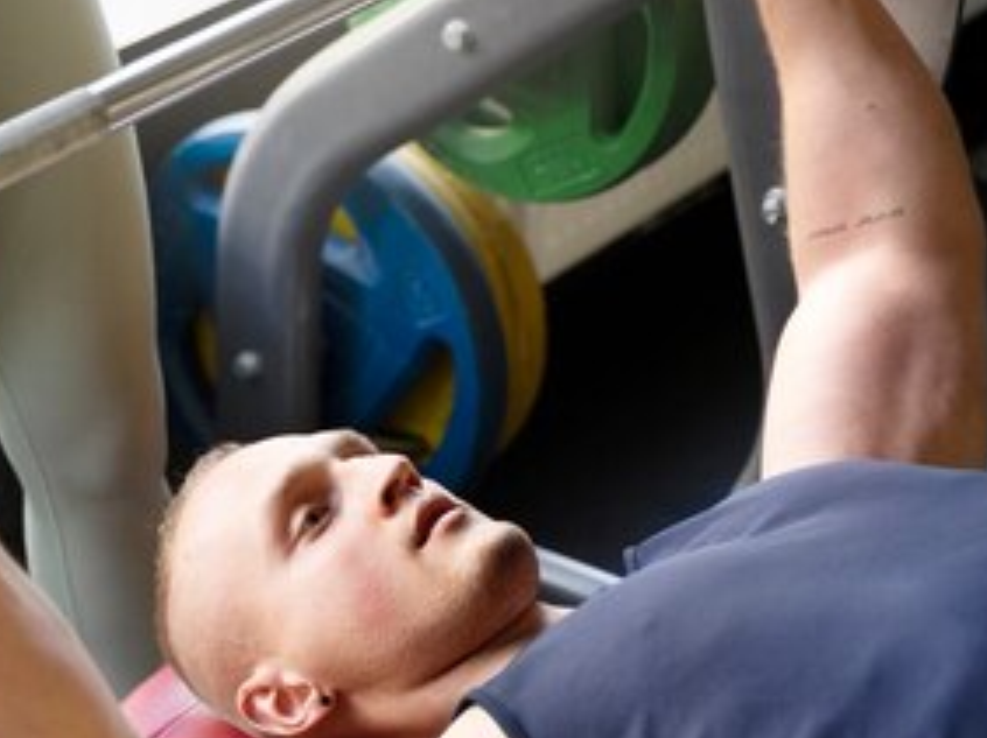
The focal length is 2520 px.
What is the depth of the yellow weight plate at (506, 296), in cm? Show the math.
Opposite edges: (409, 146), (512, 443)
Actual span: about 33.6 cm
Span in pixels = sqrt((512 - 409)^2 + (443 - 146)^2) = 314 px
Distance = focal length * actual span / span in pixels = 2520 * 33.6 / 314 = 269.7 cm
